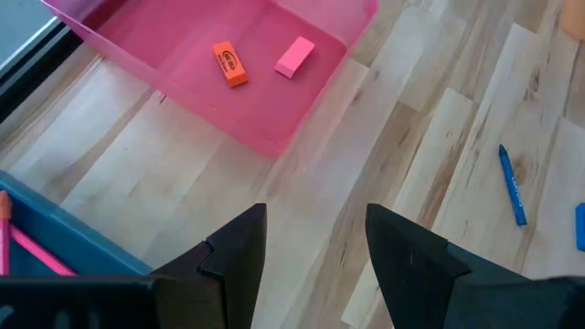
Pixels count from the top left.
Q: Would a rightward swipe starting at the orange eraser located at (231,63), as seen by the camera, head toward the blue crayon?
A) no B) yes
A: B) yes
Q: To touch the blue crayon and then the orange eraser located at (231,63), should the gripper travel to the left or right?
A) right B) left
A: B) left
